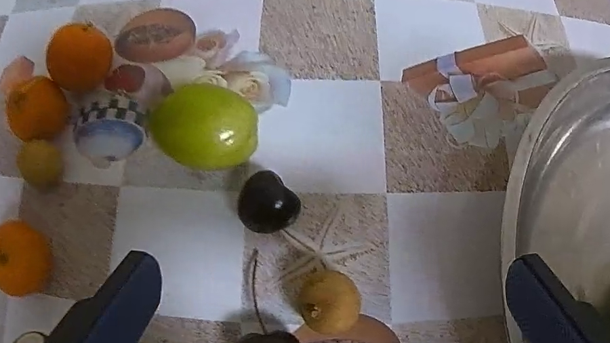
- Tell me how wide the small yellow-brown fruit at column 330, row 301 is. (in metres) A rough figure will do.
- 0.03 m
